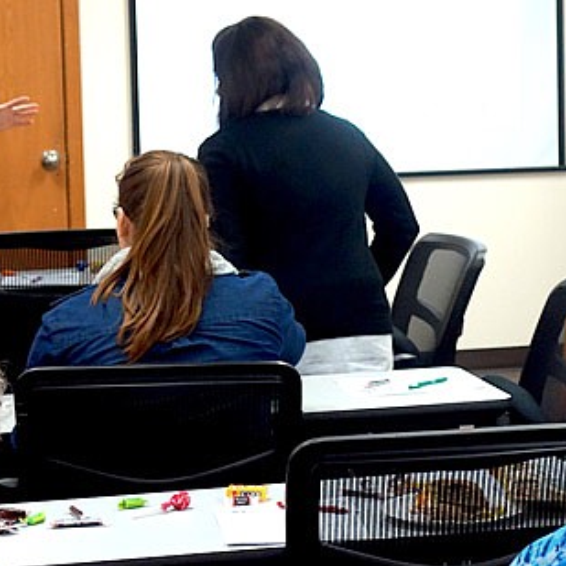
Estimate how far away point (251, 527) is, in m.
2.74
